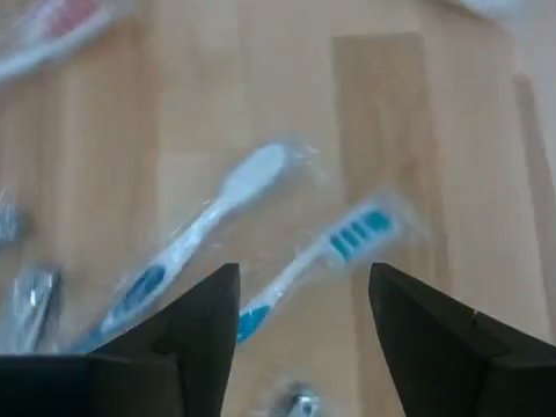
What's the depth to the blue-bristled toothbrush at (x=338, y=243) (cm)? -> 17.4 centimetres.
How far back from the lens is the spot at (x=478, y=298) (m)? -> 0.172 metres.
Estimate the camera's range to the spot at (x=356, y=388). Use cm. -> 16.5 centimetres.
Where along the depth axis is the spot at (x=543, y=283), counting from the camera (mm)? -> 174 millimetres.
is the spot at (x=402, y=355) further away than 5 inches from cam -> No.
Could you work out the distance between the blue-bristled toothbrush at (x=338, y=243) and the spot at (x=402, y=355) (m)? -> 0.091 metres.
